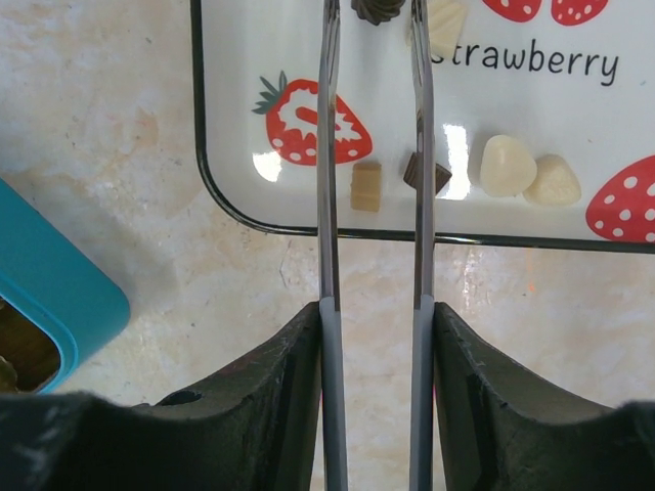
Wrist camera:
Question: Would panning the wrist camera slightly right bring the teal box at column 15, row 253 nearer the image centre?
Answer: No

Question: As a diptych made by cutting this image in two, which panel shows the part of the strawberry tray at column 651, row 92, left or right?
Answer: Right

